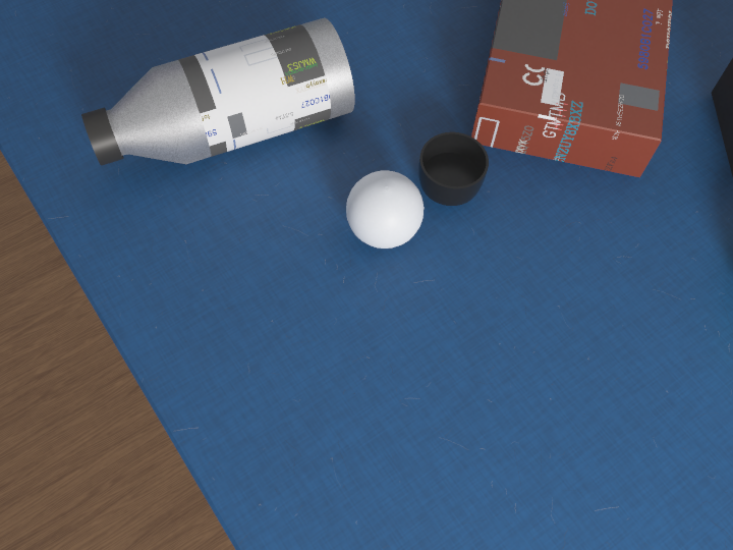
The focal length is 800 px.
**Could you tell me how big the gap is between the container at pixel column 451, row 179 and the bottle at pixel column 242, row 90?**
4.8 centimeters

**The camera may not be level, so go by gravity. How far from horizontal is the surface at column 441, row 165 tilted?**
0°

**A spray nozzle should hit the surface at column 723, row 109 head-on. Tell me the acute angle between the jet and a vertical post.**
90°

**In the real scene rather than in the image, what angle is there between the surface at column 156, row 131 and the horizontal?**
59°

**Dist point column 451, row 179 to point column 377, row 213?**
7.3 centimeters

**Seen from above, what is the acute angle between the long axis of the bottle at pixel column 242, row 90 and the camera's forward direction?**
64°

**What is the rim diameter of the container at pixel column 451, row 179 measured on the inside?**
3.7 centimeters

